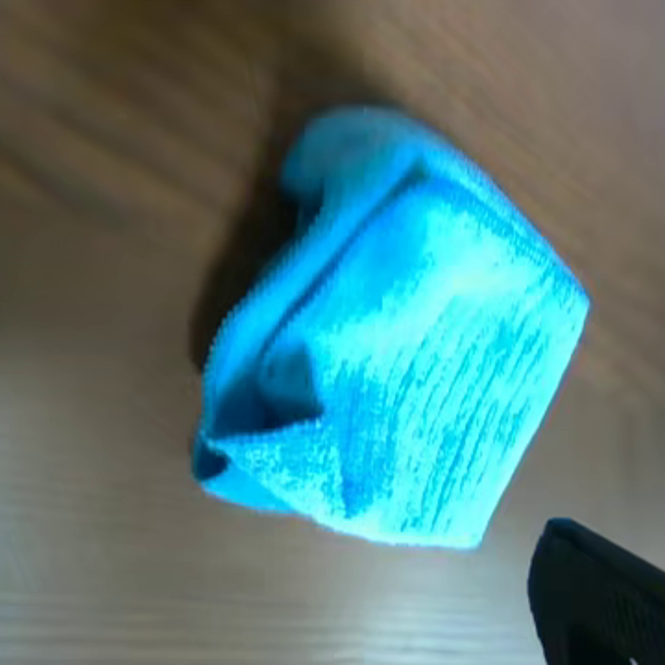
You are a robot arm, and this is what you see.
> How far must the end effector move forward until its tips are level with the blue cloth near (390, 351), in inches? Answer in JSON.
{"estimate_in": 4.4}
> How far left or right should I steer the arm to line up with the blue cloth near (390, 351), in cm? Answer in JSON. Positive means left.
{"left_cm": -4.9}
